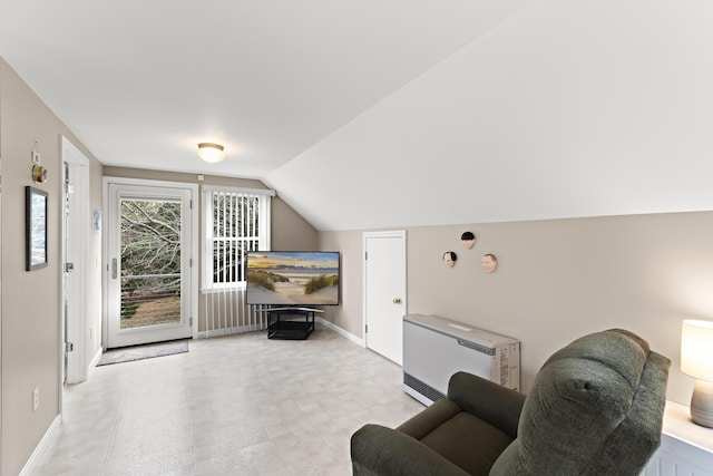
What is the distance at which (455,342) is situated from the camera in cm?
258

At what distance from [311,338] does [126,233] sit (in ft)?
9.12

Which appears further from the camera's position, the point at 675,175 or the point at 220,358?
the point at 220,358

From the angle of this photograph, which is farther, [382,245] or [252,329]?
[252,329]

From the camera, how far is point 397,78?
1.93 meters

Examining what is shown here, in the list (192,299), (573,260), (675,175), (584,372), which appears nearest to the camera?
(584,372)

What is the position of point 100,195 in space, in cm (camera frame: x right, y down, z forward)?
(-304, -50, 397)

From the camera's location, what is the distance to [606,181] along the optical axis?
5.78 ft

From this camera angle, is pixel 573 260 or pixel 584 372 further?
pixel 573 260

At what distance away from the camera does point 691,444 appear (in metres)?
1.28

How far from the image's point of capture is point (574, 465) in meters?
0.81

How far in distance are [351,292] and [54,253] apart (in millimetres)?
3157

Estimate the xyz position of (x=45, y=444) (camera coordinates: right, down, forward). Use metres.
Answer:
(-2.07, 1.37, 2.22)

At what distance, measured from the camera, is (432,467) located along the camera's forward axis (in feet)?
3.99

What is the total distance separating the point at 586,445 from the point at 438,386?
2.06m

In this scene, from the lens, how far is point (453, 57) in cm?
169

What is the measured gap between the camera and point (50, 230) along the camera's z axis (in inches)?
92.9

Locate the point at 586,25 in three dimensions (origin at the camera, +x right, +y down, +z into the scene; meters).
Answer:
(0.87, -0.80, 1.26)

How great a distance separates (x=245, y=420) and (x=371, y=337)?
1.93 m

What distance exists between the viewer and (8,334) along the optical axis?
5.82 feet

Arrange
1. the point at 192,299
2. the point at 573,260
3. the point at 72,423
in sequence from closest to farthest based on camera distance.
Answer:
the point at 573,260 < the point at 72,423 < the point at 192,299

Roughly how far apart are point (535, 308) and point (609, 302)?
47 cm

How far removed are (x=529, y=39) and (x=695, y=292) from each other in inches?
55.8
